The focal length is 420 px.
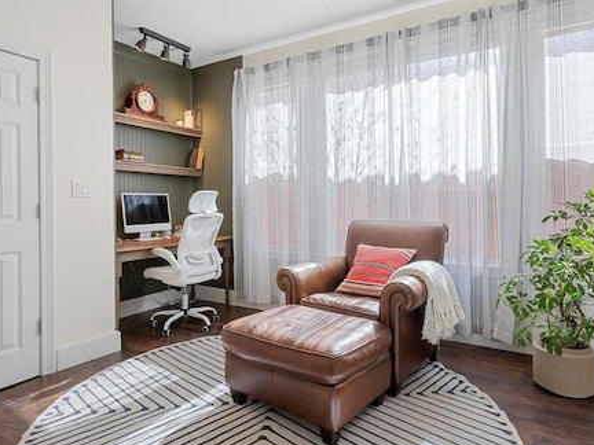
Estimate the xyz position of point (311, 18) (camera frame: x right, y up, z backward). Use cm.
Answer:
(12, 178, -360)

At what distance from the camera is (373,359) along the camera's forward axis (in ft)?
6.99

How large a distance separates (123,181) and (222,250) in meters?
1.21

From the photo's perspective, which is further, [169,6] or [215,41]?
[215,41]

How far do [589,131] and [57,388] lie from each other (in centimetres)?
370

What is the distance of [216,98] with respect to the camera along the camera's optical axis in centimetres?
460

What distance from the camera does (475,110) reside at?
10.3ft

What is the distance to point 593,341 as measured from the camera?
2.85 meters

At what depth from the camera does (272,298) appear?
4270mm

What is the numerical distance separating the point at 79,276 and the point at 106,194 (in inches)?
24.7

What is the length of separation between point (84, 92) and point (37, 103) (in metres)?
0.36

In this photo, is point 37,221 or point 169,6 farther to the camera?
point 169,6

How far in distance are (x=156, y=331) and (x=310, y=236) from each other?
1.60m

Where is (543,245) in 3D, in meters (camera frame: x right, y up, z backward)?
(1.44, -0.13, -2.55)

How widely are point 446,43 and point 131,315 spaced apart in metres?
3.75

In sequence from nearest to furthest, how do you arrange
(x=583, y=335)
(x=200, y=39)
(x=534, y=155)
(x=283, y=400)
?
(x=283, y=400) < (x=583, y=335) < (x=534, y=155) < (x=200, y=39)

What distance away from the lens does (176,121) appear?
4.67 metres

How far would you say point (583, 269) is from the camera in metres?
2.39

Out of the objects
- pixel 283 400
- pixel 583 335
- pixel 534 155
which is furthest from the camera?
pixel 534 155

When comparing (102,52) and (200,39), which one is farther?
(200,39)

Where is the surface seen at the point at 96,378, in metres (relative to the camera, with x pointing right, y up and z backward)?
(-1.27, -0.98, -2.66)

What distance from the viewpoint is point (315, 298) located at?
108 inches

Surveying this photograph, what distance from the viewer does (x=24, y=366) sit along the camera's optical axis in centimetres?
260
